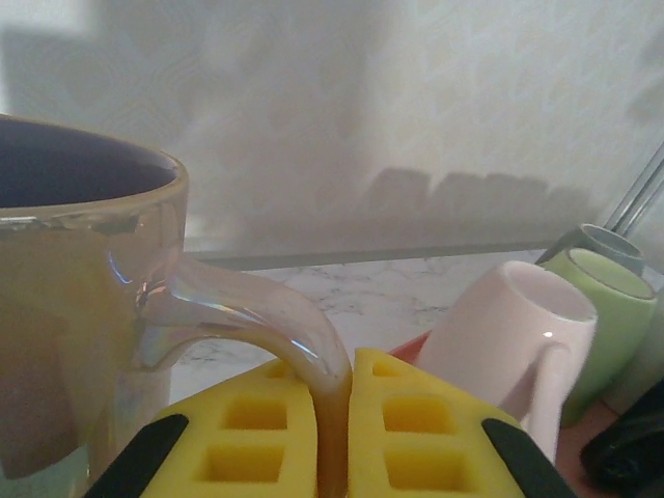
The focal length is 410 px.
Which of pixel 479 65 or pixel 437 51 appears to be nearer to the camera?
pixel 437 51

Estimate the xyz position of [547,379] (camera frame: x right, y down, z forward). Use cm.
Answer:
(10.1, 6.1, 18.7)

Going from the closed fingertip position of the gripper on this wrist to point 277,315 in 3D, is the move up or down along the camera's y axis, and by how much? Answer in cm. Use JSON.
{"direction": "up", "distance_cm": 1.8}

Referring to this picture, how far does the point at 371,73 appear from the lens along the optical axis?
321 millimetres

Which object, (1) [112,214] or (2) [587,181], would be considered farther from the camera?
(2) [587,181]

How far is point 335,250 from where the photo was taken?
1.373 feet

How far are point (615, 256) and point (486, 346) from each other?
0.172 meters

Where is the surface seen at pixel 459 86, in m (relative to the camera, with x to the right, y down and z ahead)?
(0.118, -0.148, 0.372)

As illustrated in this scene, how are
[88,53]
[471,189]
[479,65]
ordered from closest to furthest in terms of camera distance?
[88,53] → [479,65] → [471,189]

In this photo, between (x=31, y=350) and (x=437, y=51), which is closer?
(x=31, y=350)

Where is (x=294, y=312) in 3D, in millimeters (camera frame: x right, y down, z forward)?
(-6, 12, 72)

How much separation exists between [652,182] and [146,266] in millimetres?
855

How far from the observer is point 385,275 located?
387mm

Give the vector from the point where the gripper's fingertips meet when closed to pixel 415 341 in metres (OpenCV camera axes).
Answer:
(0.059, 0.038, 0.193)

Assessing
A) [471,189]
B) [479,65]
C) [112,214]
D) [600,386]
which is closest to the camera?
[112,214]

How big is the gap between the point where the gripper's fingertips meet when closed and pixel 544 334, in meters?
0.138

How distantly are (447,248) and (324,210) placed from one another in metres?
0.194

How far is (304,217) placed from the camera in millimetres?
375

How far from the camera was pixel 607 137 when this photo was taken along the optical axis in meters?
0.558

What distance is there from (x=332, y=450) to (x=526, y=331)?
0.152m

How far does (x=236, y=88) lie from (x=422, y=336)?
0.720 ft

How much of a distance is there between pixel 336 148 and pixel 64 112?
19.6cm

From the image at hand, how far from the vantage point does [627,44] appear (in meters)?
0.456

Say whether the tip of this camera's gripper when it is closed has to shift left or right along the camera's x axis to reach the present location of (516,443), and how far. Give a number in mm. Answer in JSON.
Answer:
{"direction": "right", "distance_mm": 25}

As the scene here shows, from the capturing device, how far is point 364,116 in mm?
342

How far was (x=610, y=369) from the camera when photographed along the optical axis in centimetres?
25.6

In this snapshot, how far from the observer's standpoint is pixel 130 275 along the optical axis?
0.063 m
